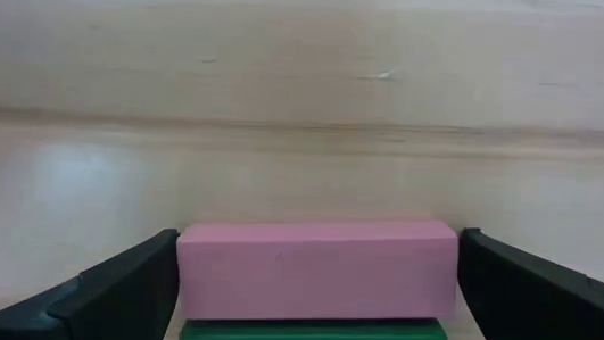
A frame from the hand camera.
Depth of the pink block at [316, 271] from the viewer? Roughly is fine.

10 centimeters.

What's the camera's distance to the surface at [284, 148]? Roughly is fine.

Its depth is about 10 centimeters.

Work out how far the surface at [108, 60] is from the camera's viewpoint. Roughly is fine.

It's roughly 10 centimeters from the lens.

